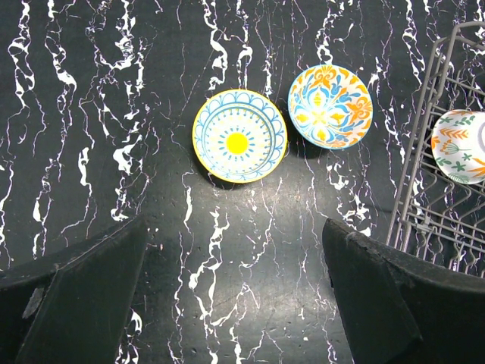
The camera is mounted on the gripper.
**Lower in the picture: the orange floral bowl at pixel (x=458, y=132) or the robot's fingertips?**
the robot's fingertips

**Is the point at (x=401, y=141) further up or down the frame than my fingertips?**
up

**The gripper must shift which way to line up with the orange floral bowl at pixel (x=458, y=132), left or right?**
right

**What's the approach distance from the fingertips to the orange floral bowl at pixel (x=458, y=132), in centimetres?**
25.6

